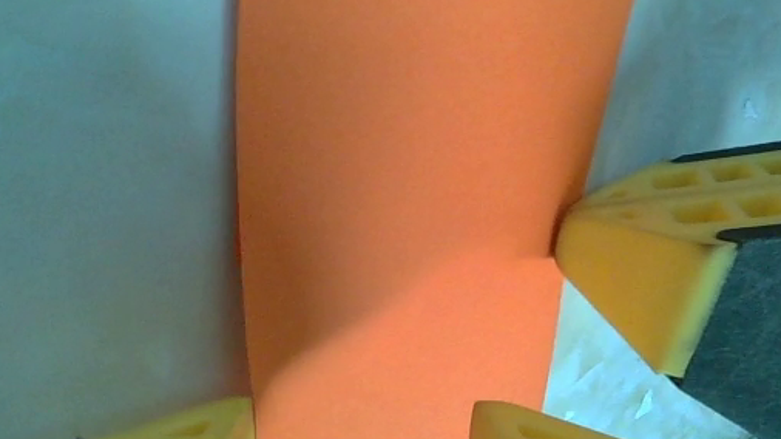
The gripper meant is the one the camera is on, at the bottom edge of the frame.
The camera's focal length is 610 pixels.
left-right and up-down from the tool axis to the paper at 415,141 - 0.9 centimetres to the right; 3.5 centimetres up
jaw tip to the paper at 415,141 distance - 4.9 centimetres
